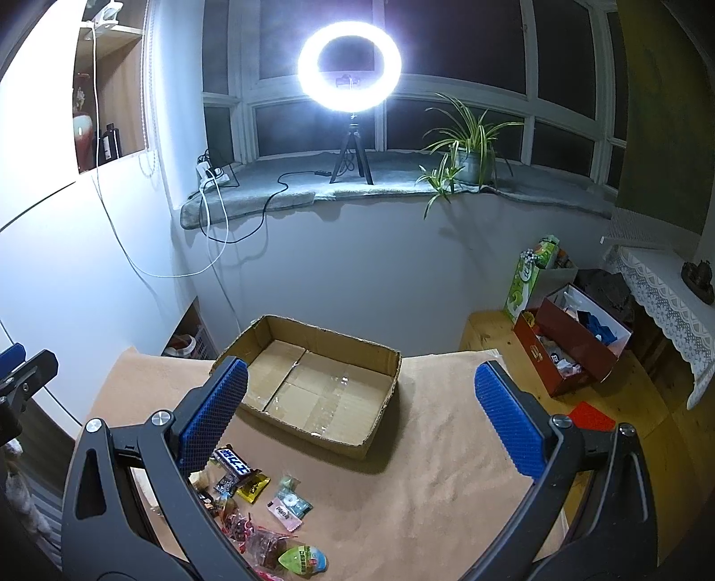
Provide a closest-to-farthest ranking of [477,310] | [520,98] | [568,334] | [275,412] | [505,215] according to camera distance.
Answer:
[275,412], [568,334], [505,215], [477,310], [520,98]

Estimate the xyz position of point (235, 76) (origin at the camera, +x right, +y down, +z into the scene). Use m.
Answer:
(-0.632, -1.046, 0.997)

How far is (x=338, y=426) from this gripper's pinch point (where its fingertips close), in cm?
28.0

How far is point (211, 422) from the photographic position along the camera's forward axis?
0.244 ft

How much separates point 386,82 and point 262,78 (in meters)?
0.916

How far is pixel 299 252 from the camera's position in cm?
77.8

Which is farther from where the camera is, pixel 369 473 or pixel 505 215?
pixel 505 215

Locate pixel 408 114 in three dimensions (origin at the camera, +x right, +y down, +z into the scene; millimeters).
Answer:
(252, -878, 1231)

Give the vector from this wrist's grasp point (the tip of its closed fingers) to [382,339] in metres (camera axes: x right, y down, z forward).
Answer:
(0.081, 0.171, 0.847)

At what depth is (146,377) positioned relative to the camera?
39.6cm

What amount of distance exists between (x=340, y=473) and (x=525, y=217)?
0.828 meters

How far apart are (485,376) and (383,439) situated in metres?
0.298

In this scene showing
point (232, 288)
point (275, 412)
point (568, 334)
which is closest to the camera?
point (275, 412)

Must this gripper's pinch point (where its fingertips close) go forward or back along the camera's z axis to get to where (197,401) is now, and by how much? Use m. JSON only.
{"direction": "back", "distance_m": 0.055}

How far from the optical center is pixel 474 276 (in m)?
0.845

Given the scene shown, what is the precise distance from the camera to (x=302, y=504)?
24.9 cm

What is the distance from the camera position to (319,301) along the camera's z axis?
875 millimetres

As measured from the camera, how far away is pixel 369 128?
128.2 cm

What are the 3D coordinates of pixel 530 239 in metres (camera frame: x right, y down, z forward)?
(0.561, -0.140, 0.772)

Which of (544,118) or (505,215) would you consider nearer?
(505,215)

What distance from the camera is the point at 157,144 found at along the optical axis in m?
0.558

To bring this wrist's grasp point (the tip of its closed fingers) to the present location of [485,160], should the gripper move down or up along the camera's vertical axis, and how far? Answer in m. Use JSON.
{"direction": "up", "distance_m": 0.351}

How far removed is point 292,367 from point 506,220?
2.340ft

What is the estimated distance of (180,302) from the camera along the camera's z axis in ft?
2.426

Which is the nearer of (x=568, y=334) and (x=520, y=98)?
(x=568, y=334)

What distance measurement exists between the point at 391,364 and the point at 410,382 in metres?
0.048

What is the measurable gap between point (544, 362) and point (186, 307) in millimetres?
1123
